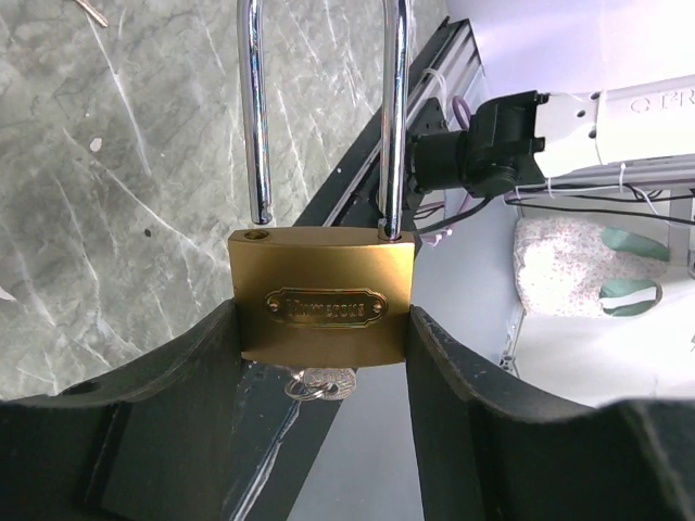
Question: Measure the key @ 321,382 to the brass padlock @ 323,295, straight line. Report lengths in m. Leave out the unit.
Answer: 0.047

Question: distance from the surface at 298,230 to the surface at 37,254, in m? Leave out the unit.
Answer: 0.156

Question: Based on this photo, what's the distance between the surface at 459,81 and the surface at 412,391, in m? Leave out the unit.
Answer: 0.585

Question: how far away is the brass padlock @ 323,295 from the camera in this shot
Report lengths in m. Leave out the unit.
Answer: 0.132

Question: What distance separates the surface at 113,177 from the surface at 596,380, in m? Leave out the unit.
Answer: 1.343

